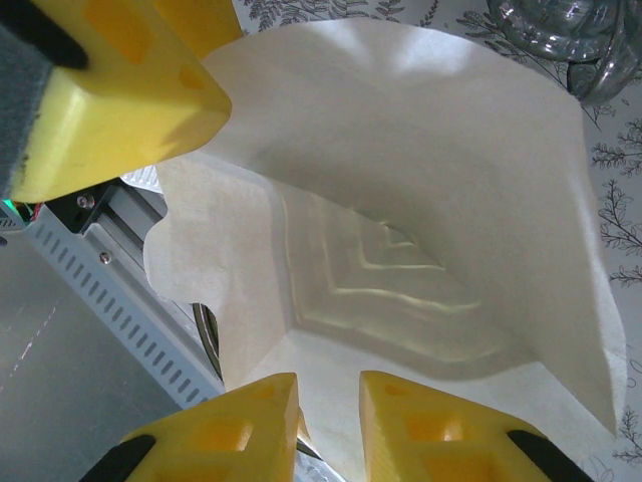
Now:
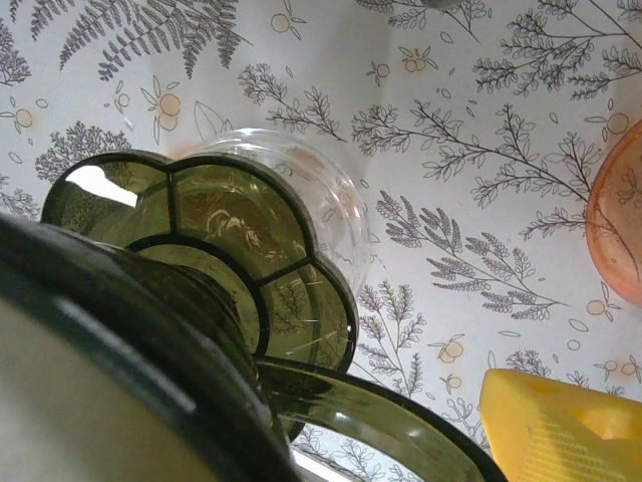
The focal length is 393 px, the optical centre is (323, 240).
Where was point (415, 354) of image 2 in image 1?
hidden
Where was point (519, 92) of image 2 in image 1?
[624, 173]
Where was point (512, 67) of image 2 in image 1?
[622, 154]
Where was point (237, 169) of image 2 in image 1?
moved
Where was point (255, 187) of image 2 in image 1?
moved
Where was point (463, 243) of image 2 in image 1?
hidden
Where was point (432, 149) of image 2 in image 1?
hidden
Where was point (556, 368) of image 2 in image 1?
hidden
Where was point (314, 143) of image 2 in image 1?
hidden
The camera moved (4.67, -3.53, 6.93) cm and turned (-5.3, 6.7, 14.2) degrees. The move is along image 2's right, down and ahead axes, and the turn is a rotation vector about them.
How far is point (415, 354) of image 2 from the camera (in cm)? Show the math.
Same point in image 1: hidden, so can't triangulate
Depth ≈ 21.4 cm
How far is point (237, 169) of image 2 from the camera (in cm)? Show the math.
Same point in image 1: it moved, so can't triangulate
Depth ≈ 9.6 cm
